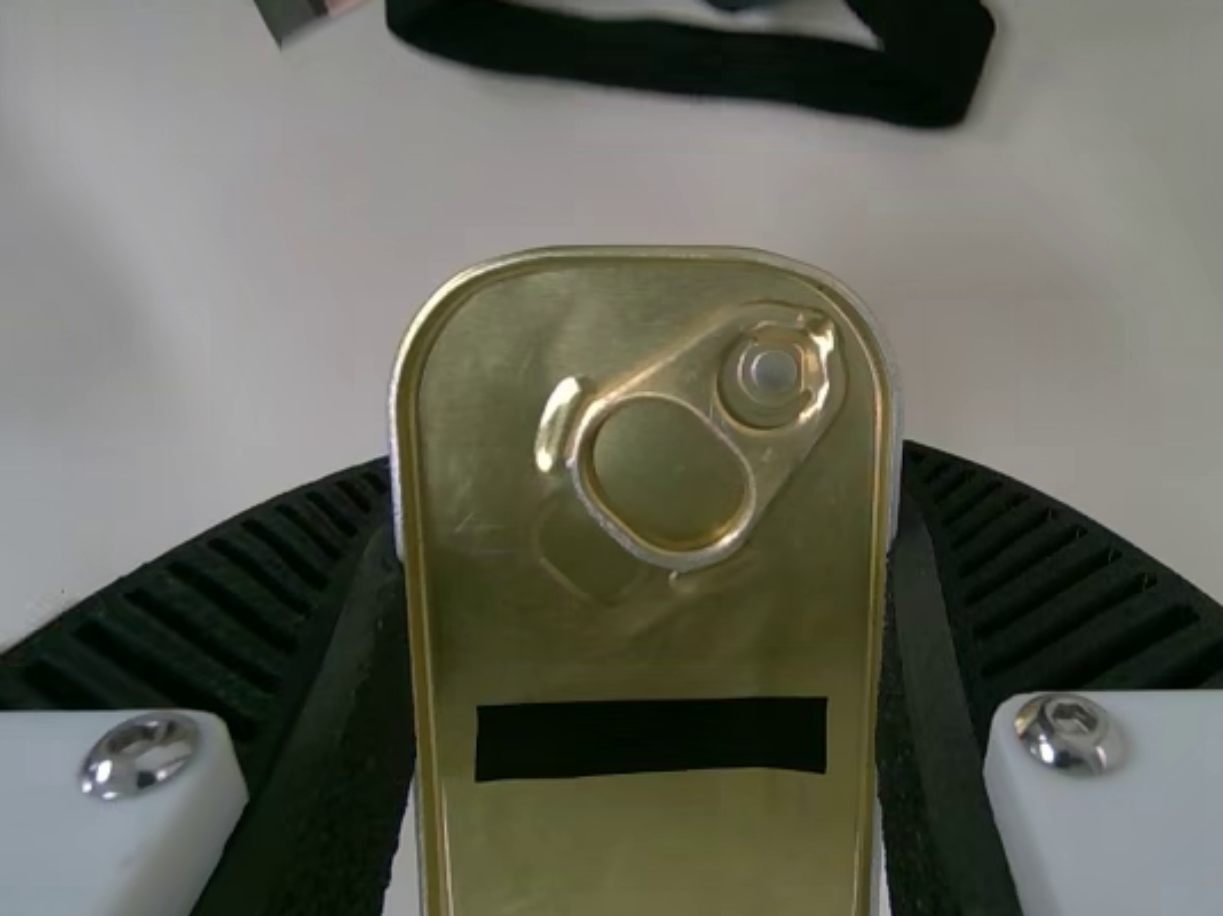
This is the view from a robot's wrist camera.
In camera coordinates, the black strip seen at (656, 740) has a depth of 99 millimetres.
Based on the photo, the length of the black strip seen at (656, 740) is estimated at 38 millimetres.
